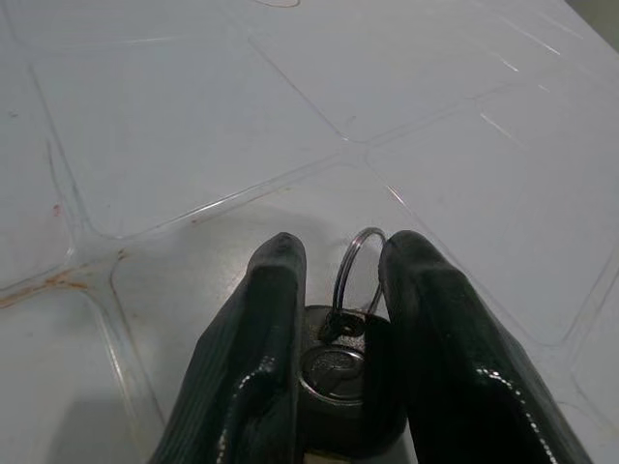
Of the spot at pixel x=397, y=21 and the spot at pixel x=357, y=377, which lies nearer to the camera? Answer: The spot at pixel x=357, y=377.
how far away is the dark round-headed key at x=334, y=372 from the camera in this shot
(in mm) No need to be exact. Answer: 88 millimetres.
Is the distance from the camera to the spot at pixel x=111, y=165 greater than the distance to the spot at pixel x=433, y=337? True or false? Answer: True.
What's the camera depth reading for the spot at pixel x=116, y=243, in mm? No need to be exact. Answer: 113 millimetres.
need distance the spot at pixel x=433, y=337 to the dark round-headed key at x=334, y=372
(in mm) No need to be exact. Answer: 30 millimetres.
